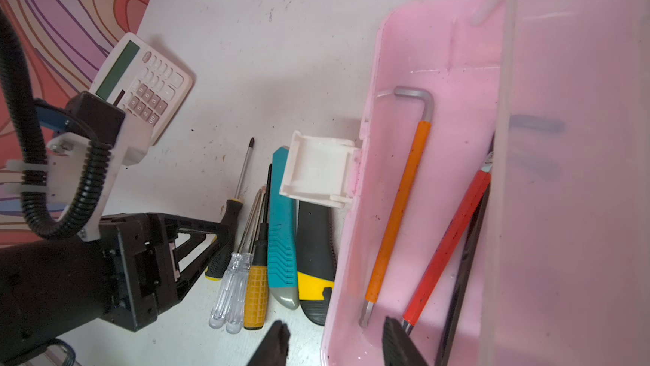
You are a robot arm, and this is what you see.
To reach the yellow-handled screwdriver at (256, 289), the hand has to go left.
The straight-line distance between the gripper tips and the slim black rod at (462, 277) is six inches.
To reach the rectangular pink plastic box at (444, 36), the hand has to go right.
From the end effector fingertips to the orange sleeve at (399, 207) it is six inches.
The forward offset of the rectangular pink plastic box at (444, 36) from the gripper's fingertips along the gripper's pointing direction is seven inches.
